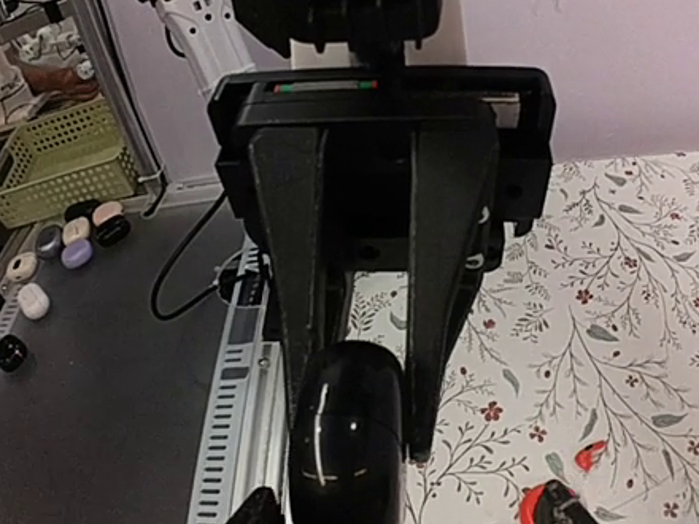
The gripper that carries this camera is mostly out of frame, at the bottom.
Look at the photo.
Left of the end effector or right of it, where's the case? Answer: left
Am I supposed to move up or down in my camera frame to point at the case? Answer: up
